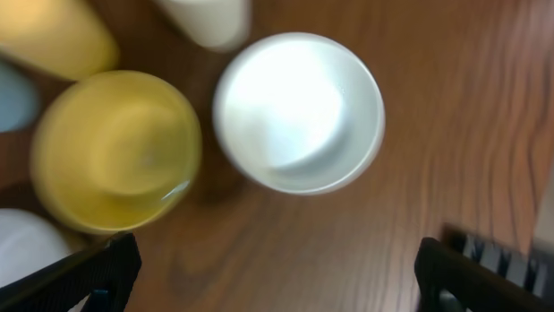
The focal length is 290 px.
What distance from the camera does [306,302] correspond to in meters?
0.23

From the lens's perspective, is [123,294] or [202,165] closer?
[123,294]

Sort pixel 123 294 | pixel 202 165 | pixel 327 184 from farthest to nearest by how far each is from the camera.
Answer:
pixel 202 165
pixel 327 184
pixel 123 294

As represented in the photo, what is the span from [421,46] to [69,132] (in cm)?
31.3

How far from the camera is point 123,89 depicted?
0.23 m

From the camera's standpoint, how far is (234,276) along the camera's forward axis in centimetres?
23.7

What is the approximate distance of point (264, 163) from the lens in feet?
0.83

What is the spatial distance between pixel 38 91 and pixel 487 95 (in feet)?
1.36

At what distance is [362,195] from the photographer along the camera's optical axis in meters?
0.25

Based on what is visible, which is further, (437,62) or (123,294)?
(437,62)

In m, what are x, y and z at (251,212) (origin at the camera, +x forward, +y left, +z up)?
(0.246, 0.022, -0.047)

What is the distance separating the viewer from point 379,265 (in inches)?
9.31

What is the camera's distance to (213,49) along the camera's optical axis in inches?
10.68

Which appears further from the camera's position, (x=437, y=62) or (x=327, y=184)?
(x=437, y=62)

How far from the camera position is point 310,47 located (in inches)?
9.13

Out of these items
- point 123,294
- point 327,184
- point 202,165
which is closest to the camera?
point 123,294

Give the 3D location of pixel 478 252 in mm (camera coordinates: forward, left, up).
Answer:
(226, -156, -75)

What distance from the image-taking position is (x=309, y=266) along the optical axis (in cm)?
23.7

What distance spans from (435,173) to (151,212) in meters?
0.24

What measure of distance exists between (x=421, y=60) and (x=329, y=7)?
9.9 cm

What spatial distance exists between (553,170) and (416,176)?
0.378ft

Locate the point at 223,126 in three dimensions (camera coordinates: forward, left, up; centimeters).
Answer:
(22.6, 4.2, 2.3)

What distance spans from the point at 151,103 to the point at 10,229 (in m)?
0.15
